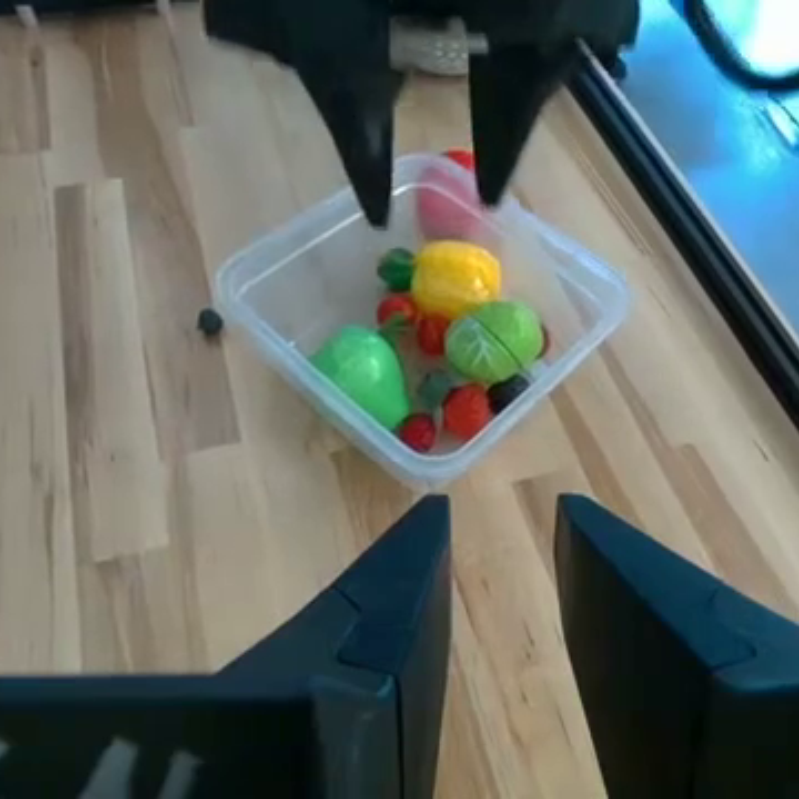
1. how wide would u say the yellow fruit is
52 millimetres
